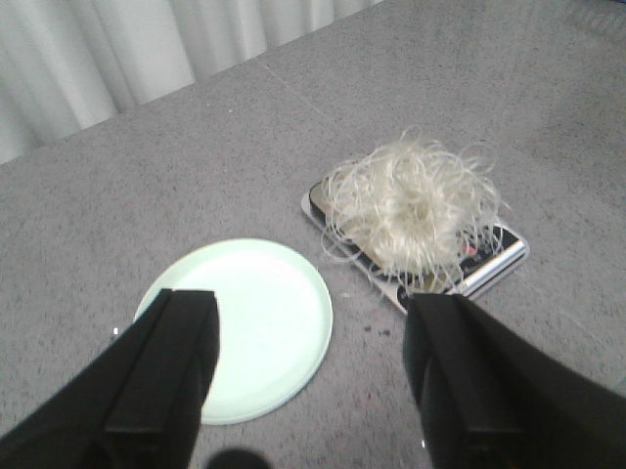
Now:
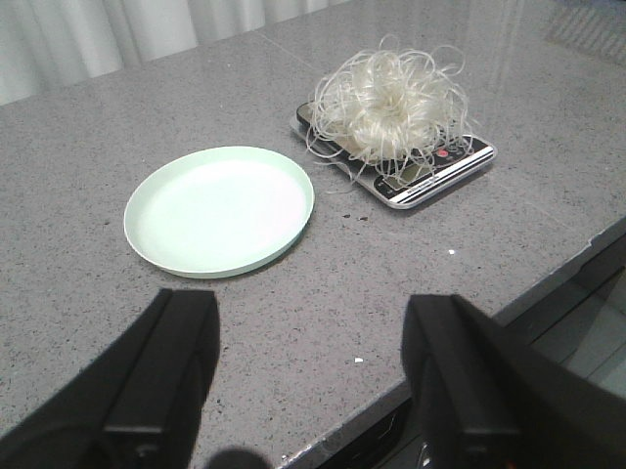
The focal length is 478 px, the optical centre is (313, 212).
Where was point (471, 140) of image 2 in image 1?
[501, 233]
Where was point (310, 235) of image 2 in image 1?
[329, 357]
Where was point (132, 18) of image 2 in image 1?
[122, 59]
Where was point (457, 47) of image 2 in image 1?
[478, 83]
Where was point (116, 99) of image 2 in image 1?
[112, 160]
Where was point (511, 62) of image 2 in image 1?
[538, 105]
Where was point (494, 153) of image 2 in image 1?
[526, 252]
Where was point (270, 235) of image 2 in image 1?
[287, 362]
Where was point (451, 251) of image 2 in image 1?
hidden
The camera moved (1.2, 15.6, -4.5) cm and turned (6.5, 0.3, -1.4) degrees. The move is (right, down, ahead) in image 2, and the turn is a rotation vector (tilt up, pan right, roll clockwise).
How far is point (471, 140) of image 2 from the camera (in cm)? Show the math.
Match in image 1: (501, 233)
Lens distortion: small
Without the rotation = (501, 233) rotated by (-6.5, -0.3, 1.4) degrees = (499, 292)
Parallax in y = 292 - 140 = 152 px
Pixels from centre = 292 - 212 = 80 px
Depth = (focal length * move down - pixels from centre * move ahead) / parallax = (478 * 15.6 - 80 * (-4.5)) / 152 = (7456.8 - (-360)) / 152 = 7816.8 / 152 = 51.4 cm
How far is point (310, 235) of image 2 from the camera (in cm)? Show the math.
Match in image 1: (329, 357)
Lens distortion: small
Without the rotation = (329, 357) rotated by (-6.5, -0.3, 1.4) degrees = (323, 419)
Parallax in y = 419 - 235 = 184 px
Pixels from centre = 419 - 212 = 207 px
Depth = (focal length * move down - pixels from centre * move ahead) / parallax = (478 * 15.6 - 207 * (-4.5)) / 184 = (7456.8 - (-931.5)) / 184 = 8388.3 / 184 = 45.6 cm
